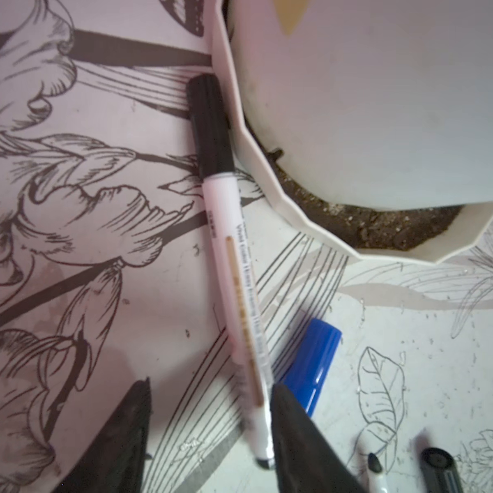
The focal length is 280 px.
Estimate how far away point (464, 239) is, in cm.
12.6
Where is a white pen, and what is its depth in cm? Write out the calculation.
Pixel: (204, 96)
Edge pixels: (199, 75), (270, 468)
Size in pixels = √((270 - 199)² + (468 - 75)²) = 399 px
Physical size ≈ 14.6 cm
Distance from the camera = focal length · physical size / size in pixels = 280 · 14.6 / 399 = 10.2 cm
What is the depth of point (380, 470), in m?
0.12
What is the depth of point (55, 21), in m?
0.10
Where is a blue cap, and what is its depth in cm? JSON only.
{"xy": [305, 377], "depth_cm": 11.0}
